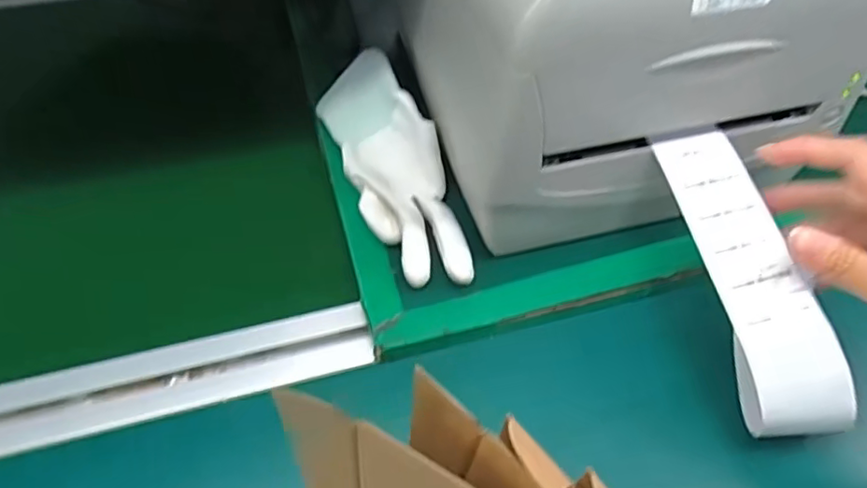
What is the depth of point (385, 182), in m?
0.347
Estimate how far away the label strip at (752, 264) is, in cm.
29.2
